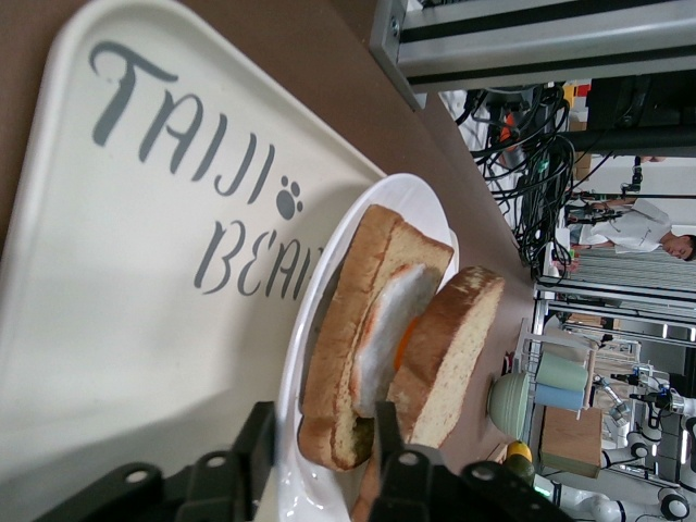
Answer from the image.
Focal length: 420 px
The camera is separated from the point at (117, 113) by 12.2 cm.
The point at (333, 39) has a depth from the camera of 21.7 cm.
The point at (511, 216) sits 79.9 cm from the camera.
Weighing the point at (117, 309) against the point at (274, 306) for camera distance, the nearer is the point at (117, 309).
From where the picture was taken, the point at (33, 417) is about 11.0 cm away.
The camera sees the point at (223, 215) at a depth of 16.1 cm.
